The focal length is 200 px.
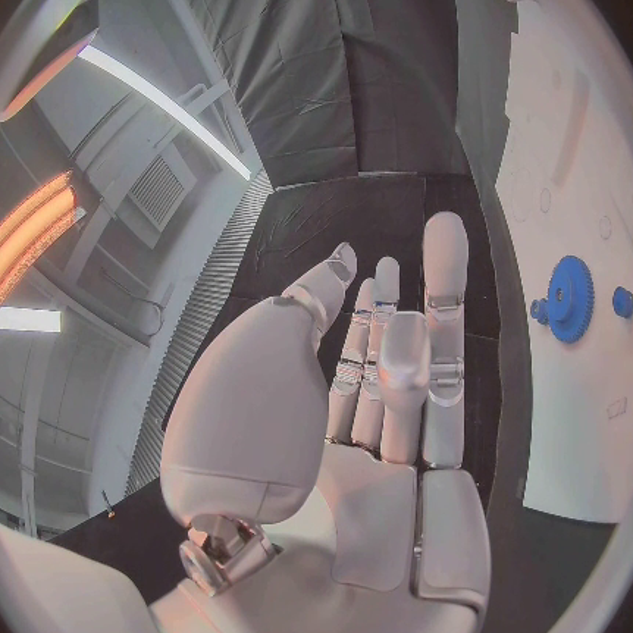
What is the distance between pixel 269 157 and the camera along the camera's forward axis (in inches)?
44.93

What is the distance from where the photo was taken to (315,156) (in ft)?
3.521

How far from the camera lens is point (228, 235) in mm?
1434

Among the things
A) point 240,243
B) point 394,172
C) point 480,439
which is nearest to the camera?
point 480,439

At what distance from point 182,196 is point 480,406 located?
2.353 meters

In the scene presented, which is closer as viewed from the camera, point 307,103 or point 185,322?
point 307,103

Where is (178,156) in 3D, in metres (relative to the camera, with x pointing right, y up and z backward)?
(-1.277, 1.221, -1.388)

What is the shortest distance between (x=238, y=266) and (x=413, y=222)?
1029mm

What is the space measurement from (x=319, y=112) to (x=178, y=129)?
129.1 centimetres

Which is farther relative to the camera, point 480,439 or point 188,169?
point 188,169

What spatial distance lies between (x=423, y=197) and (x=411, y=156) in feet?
0.793

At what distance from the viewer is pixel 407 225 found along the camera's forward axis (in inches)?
33.61

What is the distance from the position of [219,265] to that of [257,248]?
37.9 centimetres

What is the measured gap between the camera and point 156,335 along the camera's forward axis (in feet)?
4.070

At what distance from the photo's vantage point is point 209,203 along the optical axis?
5.535 feet

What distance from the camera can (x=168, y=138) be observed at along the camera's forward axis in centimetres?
114.2

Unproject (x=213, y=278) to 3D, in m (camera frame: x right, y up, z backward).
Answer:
(-0.724, 0.222, -1.292)

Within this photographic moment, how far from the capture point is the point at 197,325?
116.7 cm

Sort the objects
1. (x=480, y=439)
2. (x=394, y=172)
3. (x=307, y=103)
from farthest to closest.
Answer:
(x=394, y=172)
(x=307, y=103)
(x=480, y=439)

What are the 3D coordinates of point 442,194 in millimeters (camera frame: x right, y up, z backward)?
(680, 532, -887)

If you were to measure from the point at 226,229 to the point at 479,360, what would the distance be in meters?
1.754

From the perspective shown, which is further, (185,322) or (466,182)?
(185,322)

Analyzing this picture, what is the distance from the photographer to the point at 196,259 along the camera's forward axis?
4.967ft
